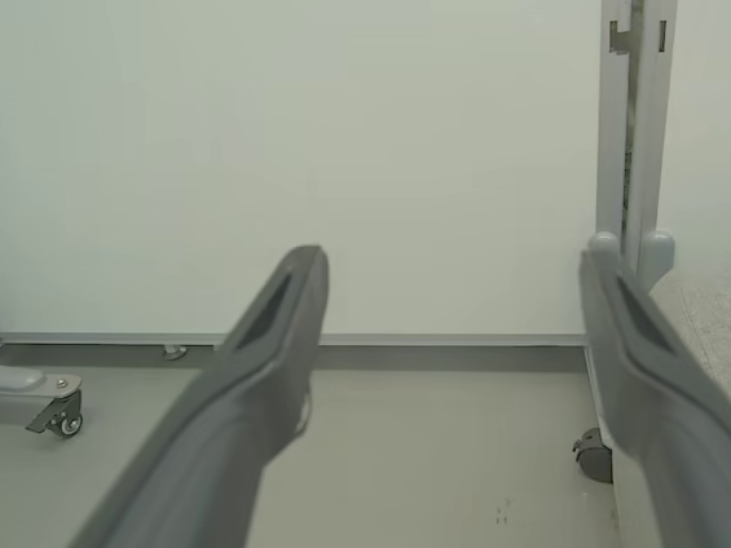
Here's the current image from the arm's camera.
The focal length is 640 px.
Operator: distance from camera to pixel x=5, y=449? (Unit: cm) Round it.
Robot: 95 centimetres.
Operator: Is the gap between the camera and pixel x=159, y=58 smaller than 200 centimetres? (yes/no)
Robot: Yes.
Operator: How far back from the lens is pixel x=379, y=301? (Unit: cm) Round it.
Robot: 90 centimetres.
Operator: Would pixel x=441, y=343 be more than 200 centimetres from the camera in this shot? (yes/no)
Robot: No.
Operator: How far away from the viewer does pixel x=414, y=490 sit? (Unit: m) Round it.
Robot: 0.77 metres.
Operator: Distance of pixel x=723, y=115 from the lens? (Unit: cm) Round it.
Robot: 68 centimetres.
